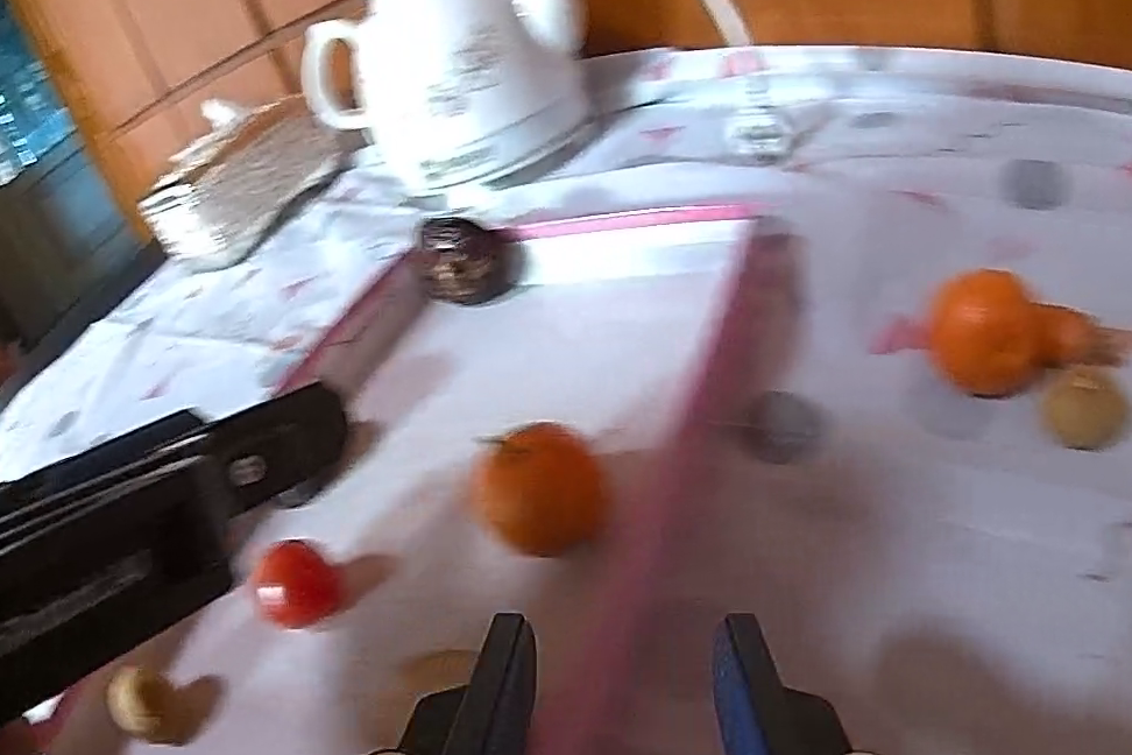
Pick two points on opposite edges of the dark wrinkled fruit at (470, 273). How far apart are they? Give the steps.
Physical size ≈ 4.0 cm
Edges: (470, 220), (470, 305)
Apparent size = 305 - 220 = 85 px
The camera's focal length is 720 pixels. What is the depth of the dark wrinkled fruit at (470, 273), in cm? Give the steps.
Distance from the camera = focal length * physical size / apparent size = 720 * 4.0 / 85 = 33.9 cm
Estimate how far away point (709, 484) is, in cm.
21.6
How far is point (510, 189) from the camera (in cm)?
41.4
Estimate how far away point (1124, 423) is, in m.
0.191
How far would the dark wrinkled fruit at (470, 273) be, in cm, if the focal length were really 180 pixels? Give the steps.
Distance from the camera = focal length * physical size / apparent size = 180 * 4.0 / 85 = 8.5 cm
